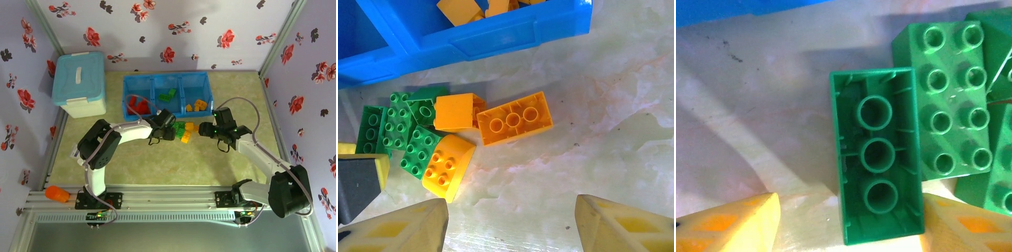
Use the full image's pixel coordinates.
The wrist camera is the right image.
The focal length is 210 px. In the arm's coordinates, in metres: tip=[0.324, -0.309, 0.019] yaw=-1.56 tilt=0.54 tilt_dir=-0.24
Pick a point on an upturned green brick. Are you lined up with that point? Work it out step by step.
Upturned green brick: at (878, 155)
Spot straight below the gripper: (846, 190)
Offset right in the picture ≈ 0.012 m
Offset up in the picture ≈ 0.017 m
Picture right, in the arm's axes = (cos(yaw), sin(yaw)) = (cos(-1.56), sin(-1.56)) = (0.011, -1.000)
Picture up, in the arm's axes = (-sin(yaw), cos(yaw)) = (1.000, 0.011)
Move = offset right * picture right + offset up * picture up = 0.012 * (0.011, -1.000) + 0.017 * (1.000, 0.011) = (0.017, -0.012) m
Target = tip + move = (0.324, -0.309) + (0.017, -0.012) = (0.341, -0.321) m
Distance to move = sqrt(0.017^2 + (-0.012)^2) = 0.021 m
Lined up (within 0.02 m)? 0.021 >= 0.02, so no
